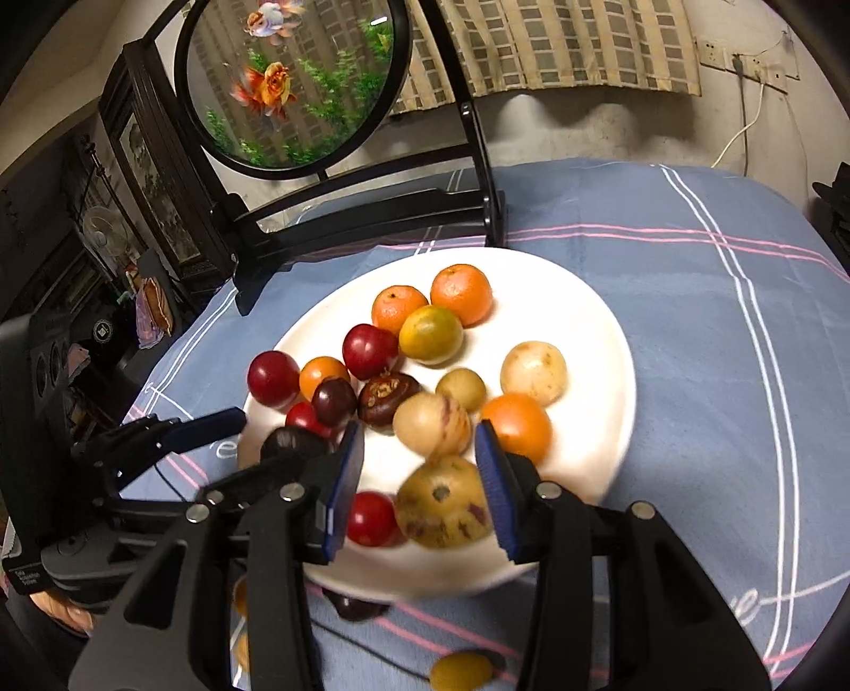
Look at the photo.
Q: For the tan round fruit at [441, 505] and the yellow fruit at [432, 332] to be equally far from the camera by moving only the yellow fruit at [432, 332], should the yellow fruit at [432, 332] go away from the camera or toward the camera?
A: Toward the camera
Q: Viewed upside down, would the tan round fruit at [441, 505] look higher in the photo than the yellow fruit at [432, 332]?
A: Yes
